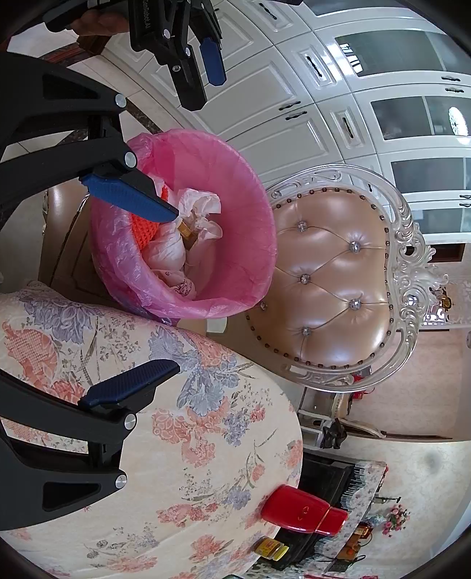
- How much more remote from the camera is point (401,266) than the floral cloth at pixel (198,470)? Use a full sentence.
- Relative to the camera, point (401,266) is deeper than the floral cloth at pixel (198,470) by 14.7 centimeters.
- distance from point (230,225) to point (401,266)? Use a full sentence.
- Measured in 3D, the distance from point (230,225) to point (401,266) is 39.5 centimeters.
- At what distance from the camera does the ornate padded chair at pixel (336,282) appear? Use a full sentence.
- Looking through the camera, the ornate padded chair at pixel (336,282) is about 43.8 centimeters away.
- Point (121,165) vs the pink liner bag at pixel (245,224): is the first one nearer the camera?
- Yep
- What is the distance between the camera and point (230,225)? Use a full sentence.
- In camera coordinates, point (230,225) has a depth of 37.2 centimeters.
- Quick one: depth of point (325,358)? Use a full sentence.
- In camera coordinates, point (325,358) has a depth of 46.8 centimeters.
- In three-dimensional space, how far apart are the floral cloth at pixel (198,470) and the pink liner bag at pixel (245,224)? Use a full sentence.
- A string stretched from the floral cloth at pixel (198,470) to the pink liner bag at pixel (245,224) would measure 39.9 centimeters.
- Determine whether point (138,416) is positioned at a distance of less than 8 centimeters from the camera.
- Nope
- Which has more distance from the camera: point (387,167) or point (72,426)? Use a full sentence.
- For point (72,426) versus point (387,167), the deeper object is point (387,167).
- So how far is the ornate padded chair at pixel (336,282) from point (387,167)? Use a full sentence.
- The real-world distance between the ornate padded chair at pixel (336,282) and point (387,167) is approximately 105.7 centimeters.
